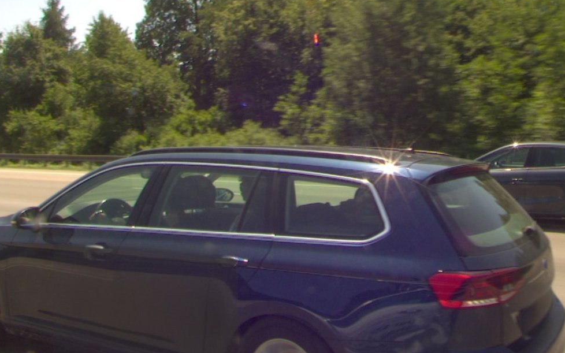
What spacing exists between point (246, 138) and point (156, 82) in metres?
11.5

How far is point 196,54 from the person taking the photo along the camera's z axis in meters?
50.7

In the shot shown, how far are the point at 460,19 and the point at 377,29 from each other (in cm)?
1359

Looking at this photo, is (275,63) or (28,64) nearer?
(275,63)

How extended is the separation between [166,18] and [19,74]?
1463cm

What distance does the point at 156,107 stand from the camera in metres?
41.2

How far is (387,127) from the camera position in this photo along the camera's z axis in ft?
93.2

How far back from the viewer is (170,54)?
56769 mm

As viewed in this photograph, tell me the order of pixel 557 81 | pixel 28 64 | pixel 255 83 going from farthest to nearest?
pixel 28 64 > pixel 255 83 > pixel 557 81

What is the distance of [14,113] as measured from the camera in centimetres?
4310

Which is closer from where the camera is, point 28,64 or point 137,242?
point 137,242

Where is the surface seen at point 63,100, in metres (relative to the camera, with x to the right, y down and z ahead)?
(-16.43, -5.58, 43.70)

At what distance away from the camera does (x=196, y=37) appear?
51.9 meters

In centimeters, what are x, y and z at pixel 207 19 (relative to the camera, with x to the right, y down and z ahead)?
(-650, -1315, 4927)

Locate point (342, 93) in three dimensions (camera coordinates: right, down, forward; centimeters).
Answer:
(290, -378, 2667)

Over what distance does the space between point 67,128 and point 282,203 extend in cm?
4188

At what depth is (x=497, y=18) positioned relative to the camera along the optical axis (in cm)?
4117

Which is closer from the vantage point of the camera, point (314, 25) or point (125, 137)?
point (125, 137)

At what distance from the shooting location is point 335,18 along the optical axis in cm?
2667

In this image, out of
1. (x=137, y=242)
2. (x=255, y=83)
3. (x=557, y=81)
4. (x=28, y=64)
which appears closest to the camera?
(x=137, y=242)

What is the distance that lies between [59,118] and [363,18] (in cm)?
2812

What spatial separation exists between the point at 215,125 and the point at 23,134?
15.0 m

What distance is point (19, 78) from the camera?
45.7 metres
